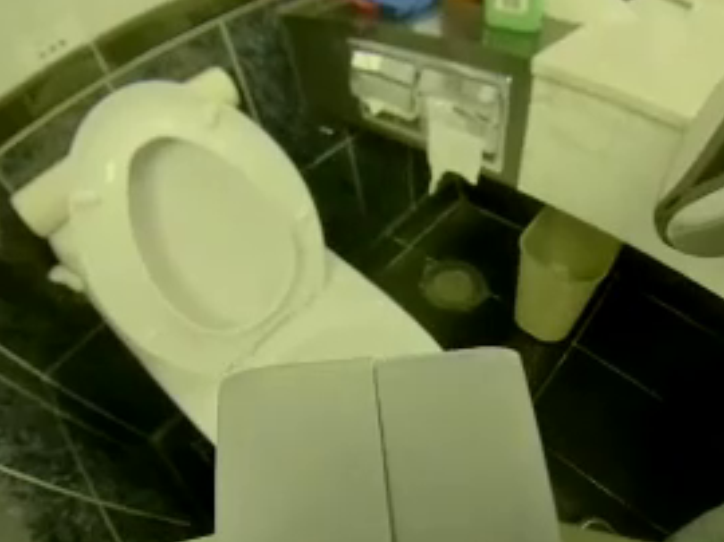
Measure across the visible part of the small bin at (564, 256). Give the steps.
Actual size: about 17.7 cm
Edge pixels: (521, 261), (591, 295)
Size in pixels = sqrt((591 - 521)^2 + (295 - 261)^2) = 78 px
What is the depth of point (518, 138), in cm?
54.8
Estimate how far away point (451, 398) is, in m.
0.079
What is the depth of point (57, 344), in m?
0.698
